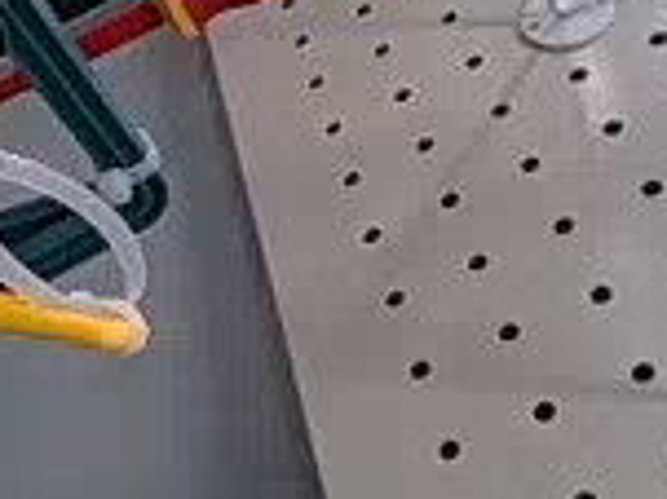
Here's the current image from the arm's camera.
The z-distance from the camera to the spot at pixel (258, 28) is 17in.
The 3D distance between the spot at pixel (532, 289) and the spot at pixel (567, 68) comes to 4in.
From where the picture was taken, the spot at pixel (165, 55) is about 19in away.
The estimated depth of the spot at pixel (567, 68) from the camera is 14in.
